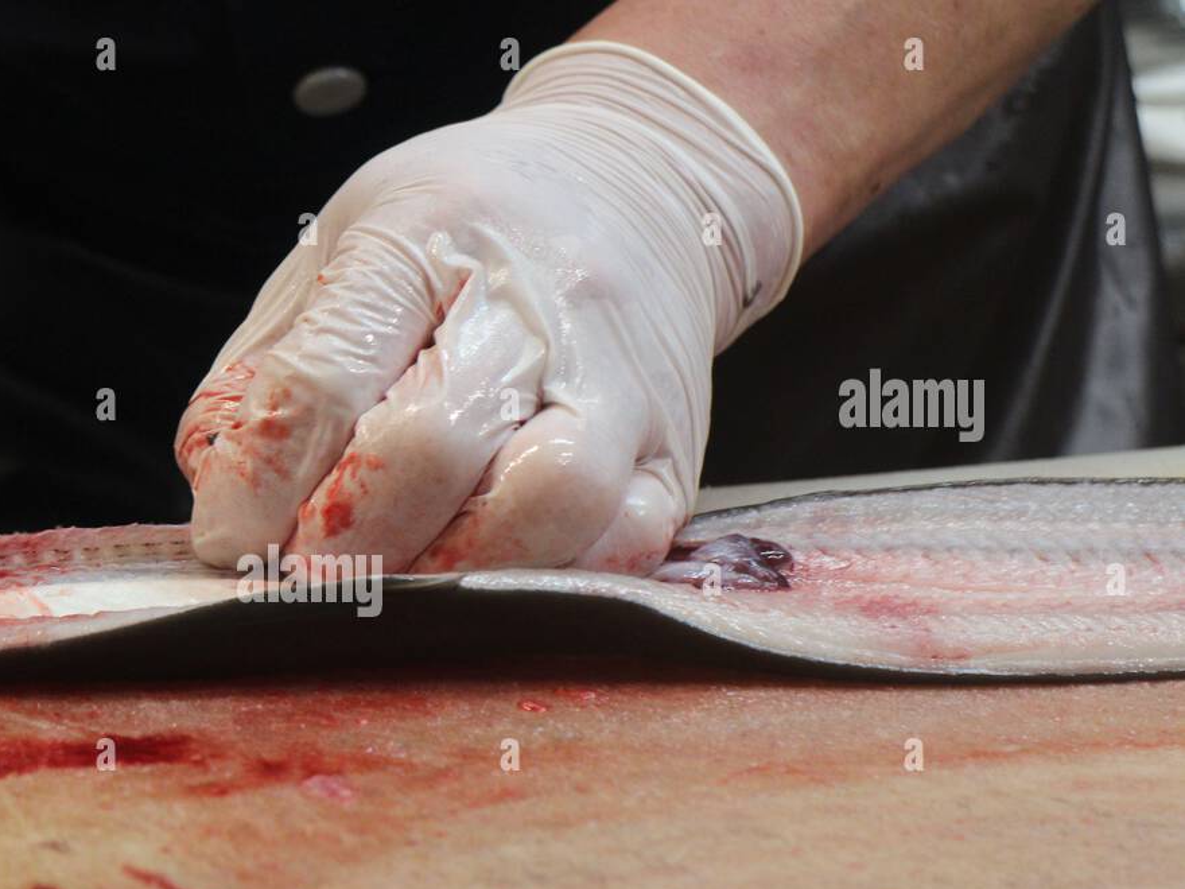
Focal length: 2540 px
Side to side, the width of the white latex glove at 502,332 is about 10.9 centimetres.
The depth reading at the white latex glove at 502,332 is 55.4 centimetres.
